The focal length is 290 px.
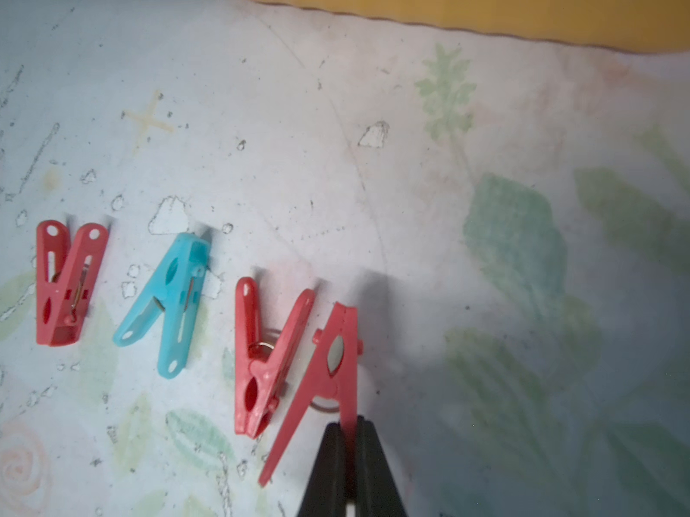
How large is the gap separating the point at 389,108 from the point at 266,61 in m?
0.06

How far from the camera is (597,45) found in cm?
10.6

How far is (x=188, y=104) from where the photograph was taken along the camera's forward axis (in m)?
0.14

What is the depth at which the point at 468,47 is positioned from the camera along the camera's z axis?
0.12 meters

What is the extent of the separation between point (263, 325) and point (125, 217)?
0.09m

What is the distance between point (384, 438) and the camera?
0.351 feet

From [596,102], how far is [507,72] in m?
0.03

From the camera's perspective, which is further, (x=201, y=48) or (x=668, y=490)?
(x=201, y=48)

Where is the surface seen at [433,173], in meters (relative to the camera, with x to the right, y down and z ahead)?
(0.035, -0.030, 0.115)

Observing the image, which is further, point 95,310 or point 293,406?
point 95,310

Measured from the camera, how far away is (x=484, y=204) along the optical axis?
0.359 feet

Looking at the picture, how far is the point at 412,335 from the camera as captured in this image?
0.357 ft

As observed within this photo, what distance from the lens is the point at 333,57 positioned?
0.13 metres

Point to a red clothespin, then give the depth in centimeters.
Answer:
(271, 354), 10.7 centimeters

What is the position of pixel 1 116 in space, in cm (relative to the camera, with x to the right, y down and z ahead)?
(-19.6, -7.5, 16.8)

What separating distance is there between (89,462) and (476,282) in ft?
0.62

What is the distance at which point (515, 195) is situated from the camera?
10.8 centimetres
